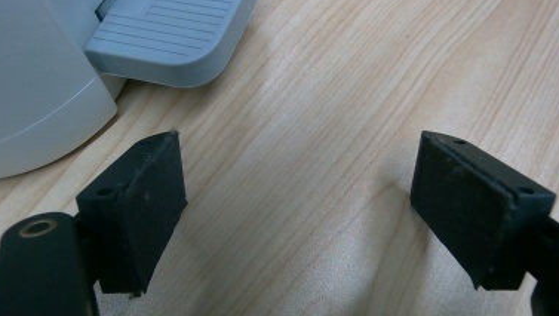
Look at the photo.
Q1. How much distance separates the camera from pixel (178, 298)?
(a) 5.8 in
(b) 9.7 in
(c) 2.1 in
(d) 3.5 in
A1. d

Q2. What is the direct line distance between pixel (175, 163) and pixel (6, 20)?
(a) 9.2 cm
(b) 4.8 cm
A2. b

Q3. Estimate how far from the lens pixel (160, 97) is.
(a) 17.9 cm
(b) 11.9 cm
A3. b

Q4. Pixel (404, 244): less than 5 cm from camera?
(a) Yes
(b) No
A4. b

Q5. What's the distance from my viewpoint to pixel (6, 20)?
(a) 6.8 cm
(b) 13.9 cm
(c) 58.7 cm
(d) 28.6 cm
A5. a

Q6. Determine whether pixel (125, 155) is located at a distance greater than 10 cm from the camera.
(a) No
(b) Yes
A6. a

